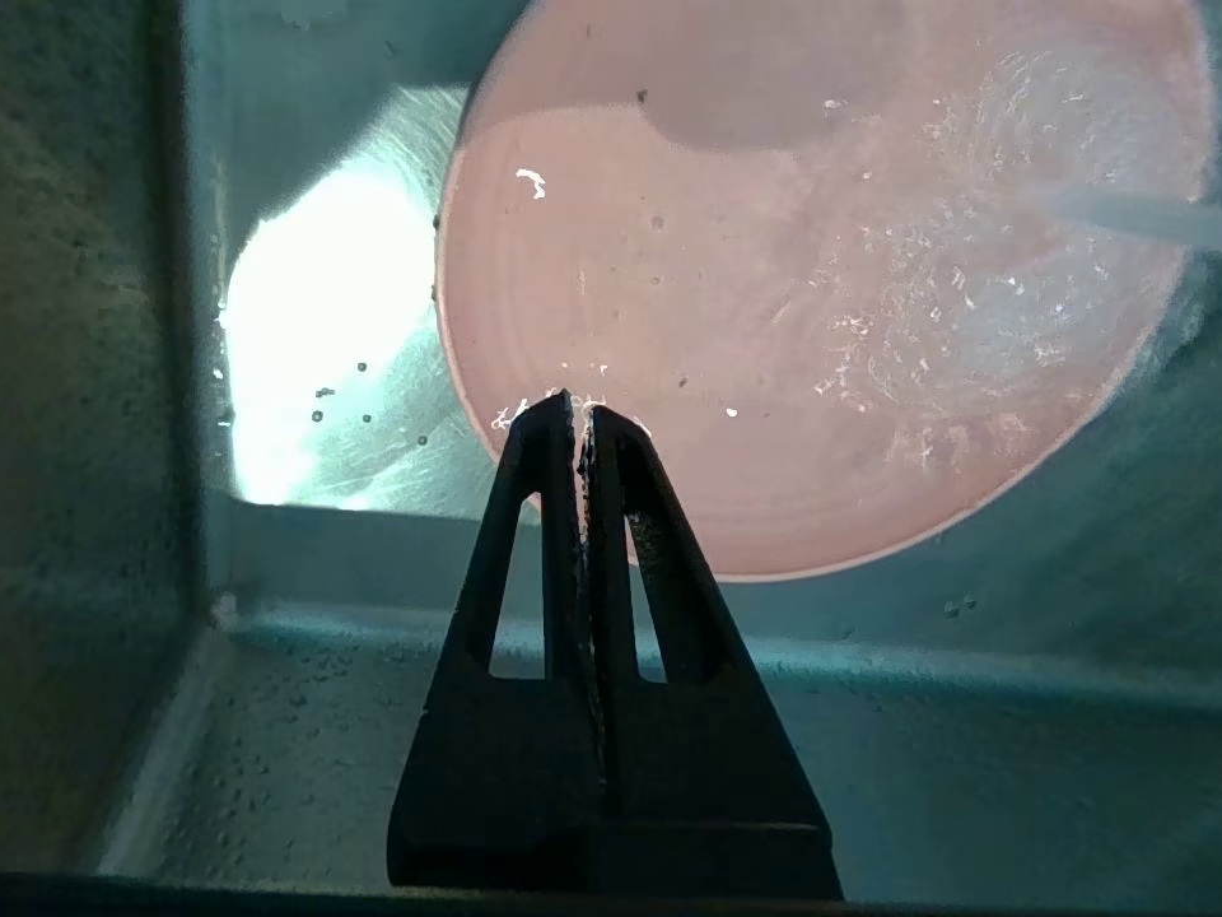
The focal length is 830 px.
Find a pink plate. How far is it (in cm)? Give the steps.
Location: (747, 256)
Opposite edges: (438, 289), (1174, 289)
Apparent size = 1174 - 438 = 736 px
Physical size ≈ 20.5 cm
Depth = focal length × physical size / apparent size = 830 × 20.5 / 736 = 23.1 cm
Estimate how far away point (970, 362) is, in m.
0.233
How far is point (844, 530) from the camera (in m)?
0.258
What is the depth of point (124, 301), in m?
0.200
